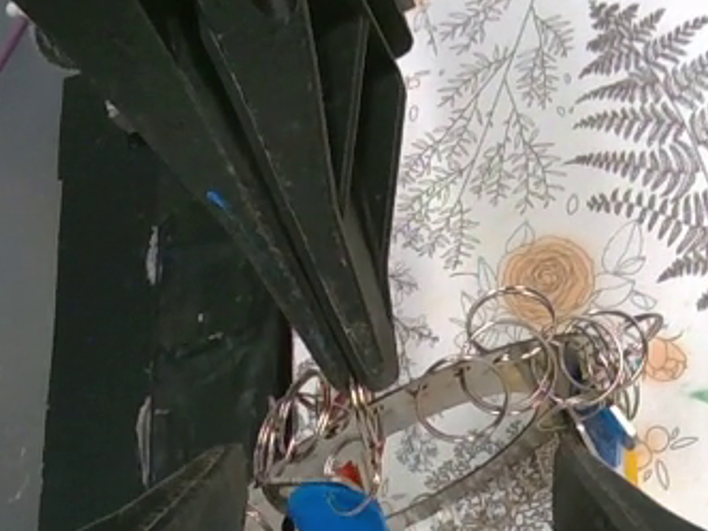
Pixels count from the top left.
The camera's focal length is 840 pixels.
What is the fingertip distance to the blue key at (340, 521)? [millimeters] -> 44 mm, roughly.
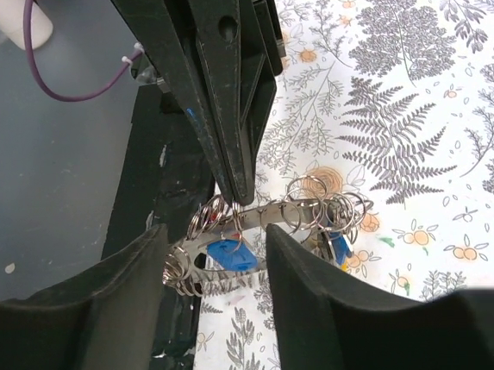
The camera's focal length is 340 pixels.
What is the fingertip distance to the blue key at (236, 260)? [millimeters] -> 52 mm, roughly.
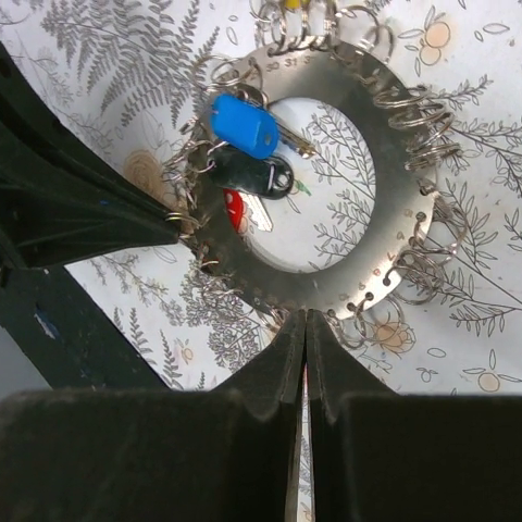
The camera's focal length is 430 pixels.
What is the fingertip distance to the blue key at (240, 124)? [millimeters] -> 104 mm, roughly.
